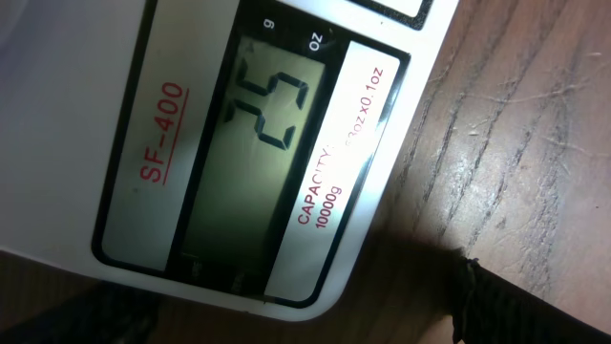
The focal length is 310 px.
The lateral correction needed for the scale at (206,116) is to the left.
Measured at the fingertips, my distance to the display at (274,79) is 61 millimetres.
